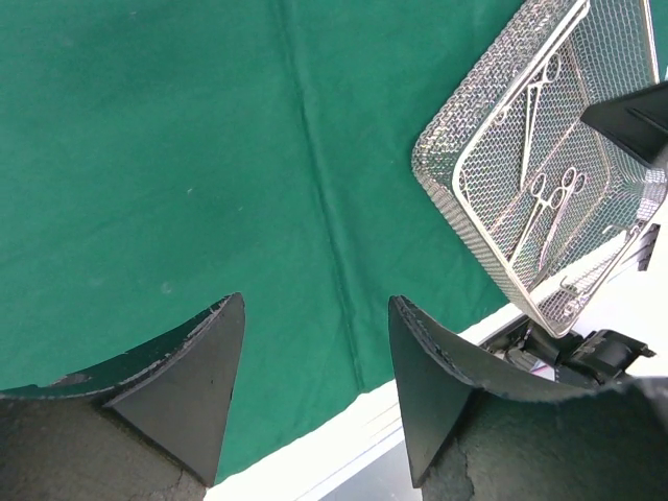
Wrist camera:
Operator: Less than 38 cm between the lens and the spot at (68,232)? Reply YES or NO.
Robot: YES
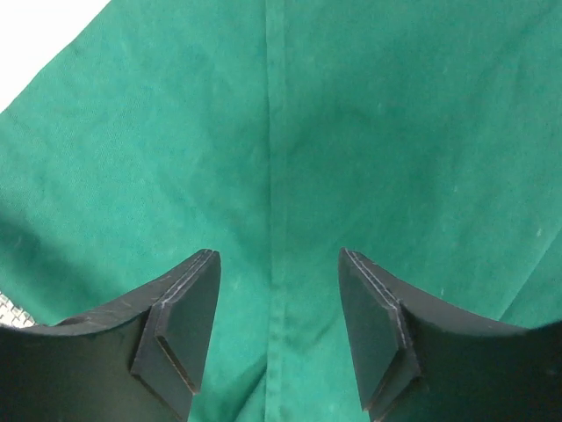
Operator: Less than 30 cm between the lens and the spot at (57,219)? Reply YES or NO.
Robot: YES
